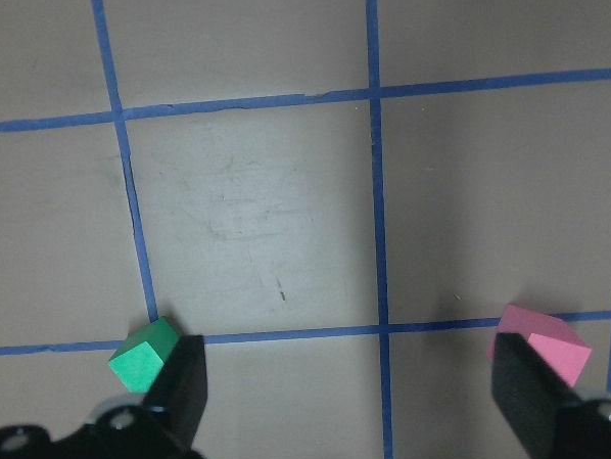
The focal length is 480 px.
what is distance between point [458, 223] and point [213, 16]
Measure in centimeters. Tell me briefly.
Between point [458, 223] and point [213, 16], the distance is 29.5 cm.
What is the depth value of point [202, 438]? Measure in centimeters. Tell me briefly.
In camera coordinates, point [202, 438] has a depth of 54.5 cm.
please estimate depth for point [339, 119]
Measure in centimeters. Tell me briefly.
The camera is separated from point [339, 119] by 43.9 cm.
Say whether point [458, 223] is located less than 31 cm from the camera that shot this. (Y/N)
N
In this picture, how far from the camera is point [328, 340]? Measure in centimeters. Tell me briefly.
Measured from the camera, point [328, 340] is 50.3 cm away.
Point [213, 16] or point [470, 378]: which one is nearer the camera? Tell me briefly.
Between point [213, 16] and point [470, 378], the lens is nearest to point [213, 16].
